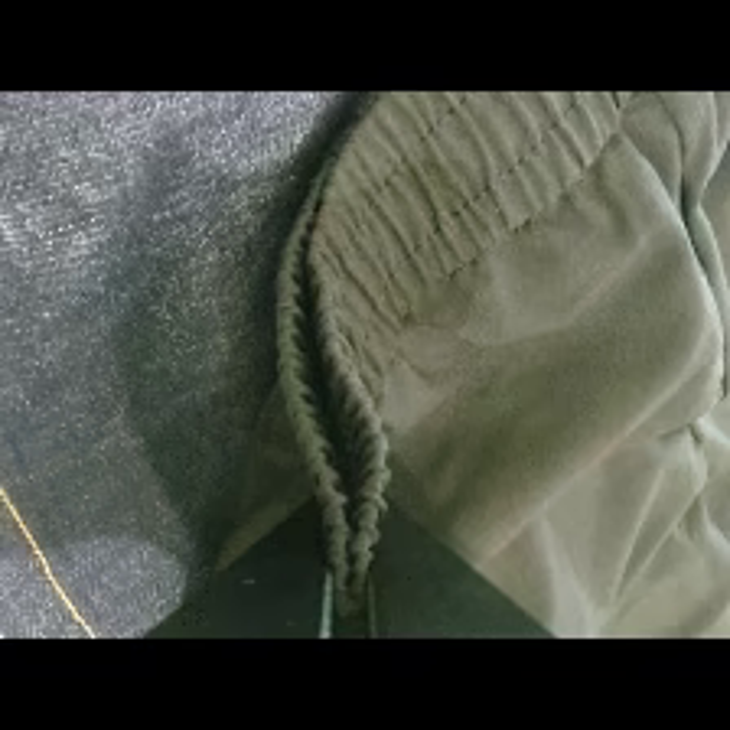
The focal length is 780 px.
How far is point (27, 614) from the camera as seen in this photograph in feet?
0.583

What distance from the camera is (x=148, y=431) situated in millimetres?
181

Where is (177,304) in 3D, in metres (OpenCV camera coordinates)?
(-0.035, -0.016, 0.168)

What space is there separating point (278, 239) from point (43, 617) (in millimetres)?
104

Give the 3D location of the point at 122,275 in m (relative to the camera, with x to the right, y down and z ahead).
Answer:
(-0.043, -0.020, 0.154)

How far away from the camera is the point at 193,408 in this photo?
18.9 centimetres

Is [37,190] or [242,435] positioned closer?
[37,190]

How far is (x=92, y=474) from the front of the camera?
0.571 feet

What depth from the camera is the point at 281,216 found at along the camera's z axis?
181mm

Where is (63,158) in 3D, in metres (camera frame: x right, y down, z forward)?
(-0.047, -0.038, 0.134)

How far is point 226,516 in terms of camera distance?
21.9 centimetres

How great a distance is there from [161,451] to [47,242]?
6.5 centimetres

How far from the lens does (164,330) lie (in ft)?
0.555

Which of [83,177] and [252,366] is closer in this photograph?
[83,177]

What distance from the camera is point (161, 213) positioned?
154 mm

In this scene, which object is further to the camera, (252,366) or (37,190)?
(252,366)

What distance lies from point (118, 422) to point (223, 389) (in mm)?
30

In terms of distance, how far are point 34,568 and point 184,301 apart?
68 mm

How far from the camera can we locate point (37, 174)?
0.432 feet

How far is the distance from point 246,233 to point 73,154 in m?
0.046

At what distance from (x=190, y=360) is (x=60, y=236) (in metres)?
0.048
